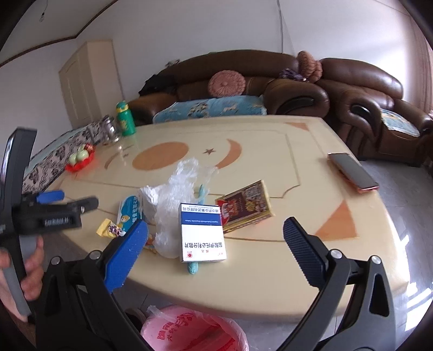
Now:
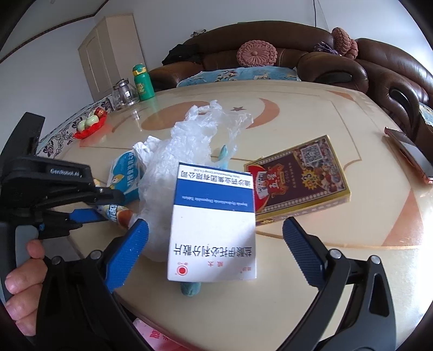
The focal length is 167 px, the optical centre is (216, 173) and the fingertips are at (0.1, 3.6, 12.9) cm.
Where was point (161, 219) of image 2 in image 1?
[172, 234]
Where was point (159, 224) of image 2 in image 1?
[172, 236]
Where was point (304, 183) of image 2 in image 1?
[247, 208]
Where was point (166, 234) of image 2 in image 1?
[176, 241]
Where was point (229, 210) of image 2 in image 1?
[209, 225]
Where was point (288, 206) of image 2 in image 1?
[239, 221]
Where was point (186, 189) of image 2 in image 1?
[186, 216]
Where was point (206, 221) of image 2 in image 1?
[198, 231]
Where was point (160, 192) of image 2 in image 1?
[170, 219]
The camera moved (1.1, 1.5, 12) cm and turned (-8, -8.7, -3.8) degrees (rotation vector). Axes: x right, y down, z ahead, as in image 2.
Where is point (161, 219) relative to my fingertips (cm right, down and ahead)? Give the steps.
Same point in image 1: (172, 234)
Lens distortion: small
Without the rotation = (172, 234) rotated by (8, 8.7, 3.8) degrees = (197, 205)
Shift in x = 197 - 161 = 36 px
Pixels from centre = 197 - 216 = -19 px
Depth = (focal length * move right - pixels from centre * move ahead) / shift = (167 * 1.1 - (-19) * 12) / 36 = (183.7 - (-228)) / 36 = 411.7 / 36 = 11.4 cm
Right of the camera ≈ -4.1 cm
Down from the camera ≈ 3.4 cm
Offset = (right, down, depth) - fingertips = (-4.1, 3.4, 11.4) - (0.1, 3.6, 12.9) = (-4.2, -0.2, -1.5) cm
Between the fingers? maybe
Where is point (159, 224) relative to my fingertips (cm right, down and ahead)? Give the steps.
Same point in image 1: (172, 236)
Lens distortion: small
Without the rotation = (172, 236) rotated by (8, 8.7, 3.8) degrees = (196, 207)
Shift in x = 196 - 159 = 37 px
Pixels from centre = 196 - 216 = -20 px
Depth = (focal length * move right - pixels from centre * move ahead) / shift = (167 * 1.1 - (-20) * 12) / 37 = (183.7 - (-240)) / 37 = 423.7 / 37 = 11.5 cm
Right of the camera ≈ -4.3 cm
Down from the camera ≈ 3.8 cm
Offset = (right, down, depth) - fingertips = (-4.3, 3.8, 11.5) - (0.1, 3.6, 12.9) = (-4.4, 0.2, -1.4) cm
Between the fingers? maybe
